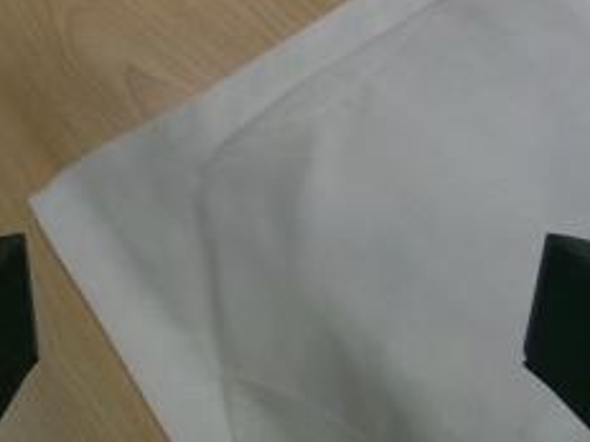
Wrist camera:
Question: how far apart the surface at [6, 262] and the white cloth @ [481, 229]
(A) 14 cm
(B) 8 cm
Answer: (A) 14 cm

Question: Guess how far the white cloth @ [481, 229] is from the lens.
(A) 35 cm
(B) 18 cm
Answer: (B) 18 cm

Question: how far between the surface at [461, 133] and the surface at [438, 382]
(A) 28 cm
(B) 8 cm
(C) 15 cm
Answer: (B) 8 cm

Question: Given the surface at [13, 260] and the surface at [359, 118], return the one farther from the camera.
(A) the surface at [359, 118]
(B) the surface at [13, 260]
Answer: (A) the surface at [359, 118]

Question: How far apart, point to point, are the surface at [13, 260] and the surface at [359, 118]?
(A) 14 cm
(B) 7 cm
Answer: (A) 14 cm

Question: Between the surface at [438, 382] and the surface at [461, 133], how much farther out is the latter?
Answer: 3 cm

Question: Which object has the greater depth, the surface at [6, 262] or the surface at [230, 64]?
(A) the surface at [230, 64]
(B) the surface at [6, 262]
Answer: (A) the surface at [230, 64]

